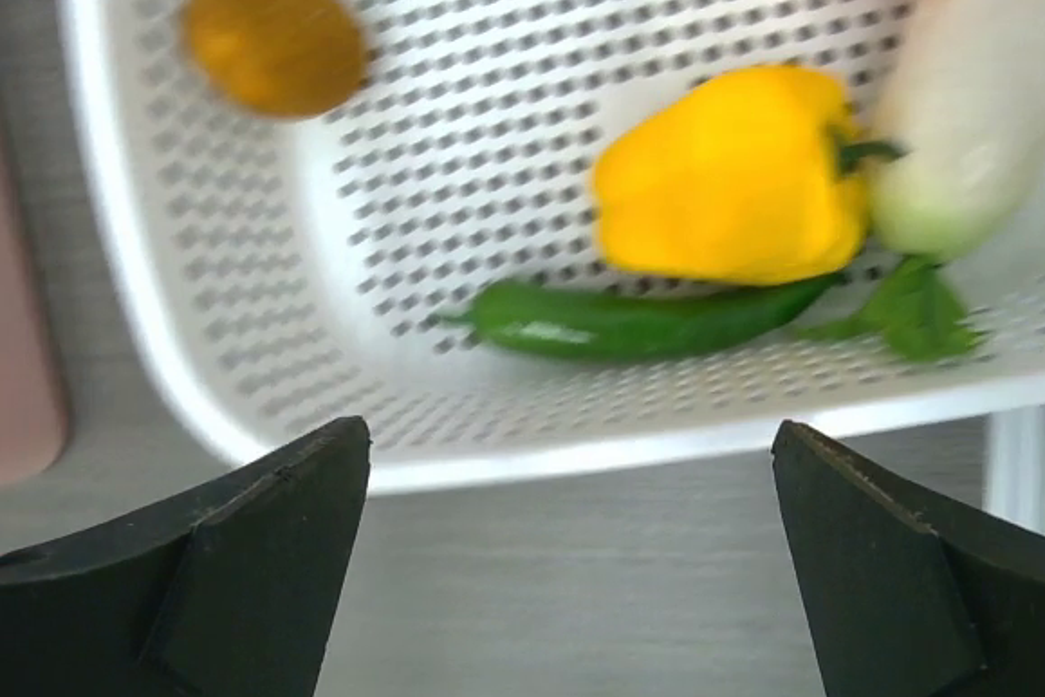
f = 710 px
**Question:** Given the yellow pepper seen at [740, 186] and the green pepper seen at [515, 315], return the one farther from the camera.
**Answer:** The green pepper.

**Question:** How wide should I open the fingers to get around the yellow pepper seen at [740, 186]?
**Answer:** 8.9 cm.

